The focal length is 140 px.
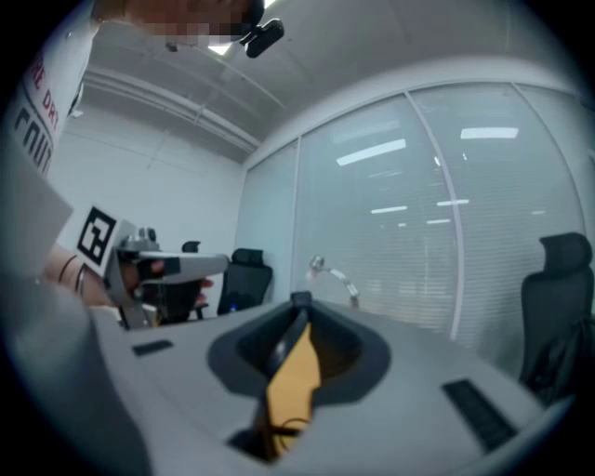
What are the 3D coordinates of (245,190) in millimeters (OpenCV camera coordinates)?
(-795, -636, 1896)

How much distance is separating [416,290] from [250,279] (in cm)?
121.4

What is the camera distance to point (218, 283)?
170.5cm

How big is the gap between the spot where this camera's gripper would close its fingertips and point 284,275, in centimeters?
110.5

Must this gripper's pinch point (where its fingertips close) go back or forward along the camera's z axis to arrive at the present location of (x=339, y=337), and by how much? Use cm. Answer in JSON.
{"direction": "back", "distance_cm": 3.6}

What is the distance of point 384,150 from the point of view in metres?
0.763

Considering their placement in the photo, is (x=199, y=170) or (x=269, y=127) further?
(x=269, y=127)

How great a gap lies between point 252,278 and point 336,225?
2.795 feet

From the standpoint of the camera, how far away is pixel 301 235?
1089mm

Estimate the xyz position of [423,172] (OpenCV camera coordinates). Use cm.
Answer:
(68.9, -34.8, 60.1)

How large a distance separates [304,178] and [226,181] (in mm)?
1424

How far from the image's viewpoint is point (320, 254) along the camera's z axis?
95.7 cm

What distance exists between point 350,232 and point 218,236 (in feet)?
5.646

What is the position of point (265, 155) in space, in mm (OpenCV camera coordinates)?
(-469, -1035, 1677)

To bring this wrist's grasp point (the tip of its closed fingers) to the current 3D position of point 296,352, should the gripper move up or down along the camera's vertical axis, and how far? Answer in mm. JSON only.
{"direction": "down", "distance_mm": 385}

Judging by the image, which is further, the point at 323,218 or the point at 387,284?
the point at 323,218

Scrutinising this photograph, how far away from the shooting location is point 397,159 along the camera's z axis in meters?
0.705

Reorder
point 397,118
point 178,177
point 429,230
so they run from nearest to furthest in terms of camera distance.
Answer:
1. point 429,230
2. point 397,118
3. point 178,177

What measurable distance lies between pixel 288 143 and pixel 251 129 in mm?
1340

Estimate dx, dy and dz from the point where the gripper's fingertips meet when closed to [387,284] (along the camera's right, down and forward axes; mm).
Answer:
(467, 214, 549)

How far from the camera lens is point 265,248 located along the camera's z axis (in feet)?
4.509

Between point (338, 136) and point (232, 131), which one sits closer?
point (338, 136)

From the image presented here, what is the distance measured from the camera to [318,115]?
121.4 centimetres

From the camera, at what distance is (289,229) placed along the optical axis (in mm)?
1197

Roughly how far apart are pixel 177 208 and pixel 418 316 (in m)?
2.462

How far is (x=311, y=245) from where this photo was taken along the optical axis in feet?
3.323

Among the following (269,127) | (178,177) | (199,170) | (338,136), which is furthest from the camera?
(269,127)
